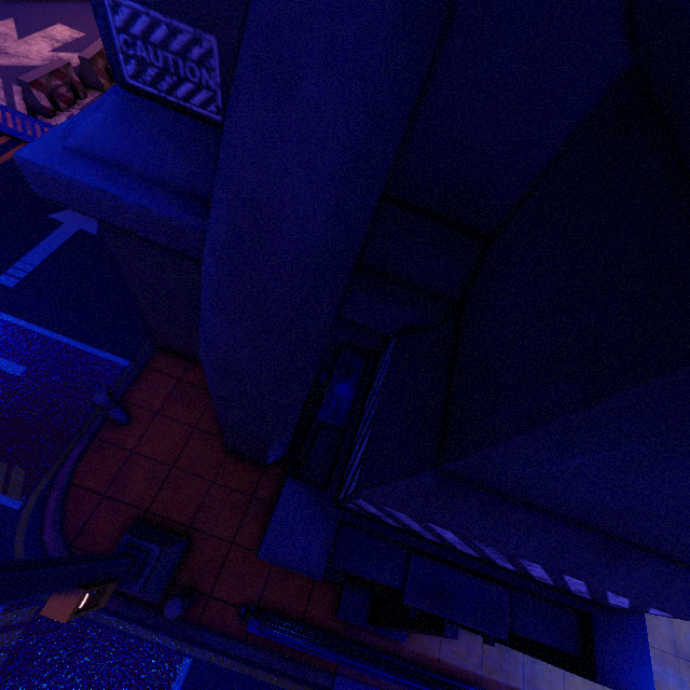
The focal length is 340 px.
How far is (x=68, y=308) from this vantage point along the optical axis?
22.4ft

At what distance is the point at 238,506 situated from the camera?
5.64 metres

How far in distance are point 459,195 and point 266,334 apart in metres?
2.03

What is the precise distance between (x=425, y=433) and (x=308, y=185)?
77.8 inches

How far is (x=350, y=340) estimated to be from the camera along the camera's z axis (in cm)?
445

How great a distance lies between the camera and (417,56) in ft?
6.86

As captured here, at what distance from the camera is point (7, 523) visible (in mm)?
5043

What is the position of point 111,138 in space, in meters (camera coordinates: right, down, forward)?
(-2.17, -1.92, 3.21)

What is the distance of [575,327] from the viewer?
1.57 meters

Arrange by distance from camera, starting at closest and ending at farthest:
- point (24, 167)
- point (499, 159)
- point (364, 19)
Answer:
point (364, 19) < point (499, 159) < point (24, 167)

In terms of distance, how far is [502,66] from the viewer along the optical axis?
2.20m

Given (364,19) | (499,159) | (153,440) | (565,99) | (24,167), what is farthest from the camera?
(153,440)

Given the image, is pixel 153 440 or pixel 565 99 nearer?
pixel 565 99

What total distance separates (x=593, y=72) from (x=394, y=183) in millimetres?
1456

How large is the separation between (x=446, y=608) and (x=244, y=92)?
4611 millimetres

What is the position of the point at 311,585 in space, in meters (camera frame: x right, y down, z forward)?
(-0.52, 3.72, 5.33)

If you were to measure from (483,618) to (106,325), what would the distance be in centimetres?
763

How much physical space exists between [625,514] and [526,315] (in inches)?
52.4

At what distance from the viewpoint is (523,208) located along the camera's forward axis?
8.87 ft

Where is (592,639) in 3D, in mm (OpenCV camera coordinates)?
(2436, 2903, 3396)

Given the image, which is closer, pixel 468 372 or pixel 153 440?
pixel 468 372

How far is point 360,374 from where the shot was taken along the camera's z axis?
4.38 metres

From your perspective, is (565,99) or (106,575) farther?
(106,575)
